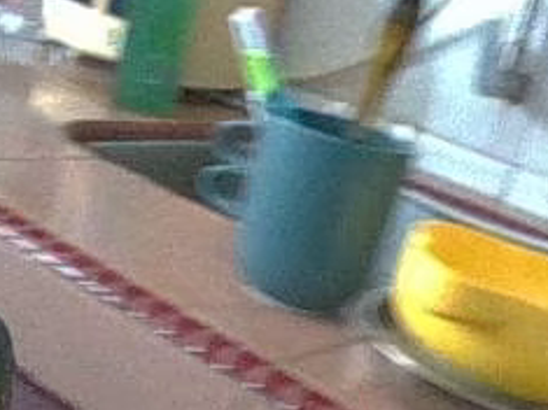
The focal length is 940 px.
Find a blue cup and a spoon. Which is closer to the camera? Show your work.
Blue cup: at (306, 180), depth ≈ 46.4 cm
Spoon: at (399, 26), depth ≈ 40.4 cm
Comparison: 40.4 < 46.4
Answer: spoon
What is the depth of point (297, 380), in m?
0.417
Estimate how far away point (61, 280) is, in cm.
48.8
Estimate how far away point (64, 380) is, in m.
0.497
